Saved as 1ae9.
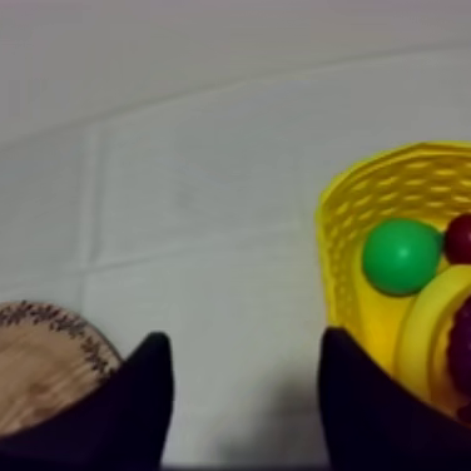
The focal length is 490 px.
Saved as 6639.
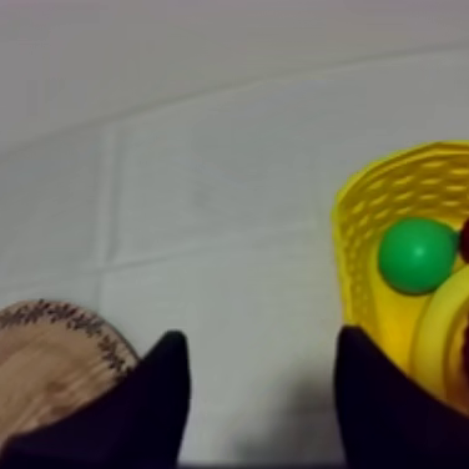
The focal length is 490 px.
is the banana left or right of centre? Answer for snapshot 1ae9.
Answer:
right
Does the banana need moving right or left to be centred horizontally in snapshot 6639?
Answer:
left
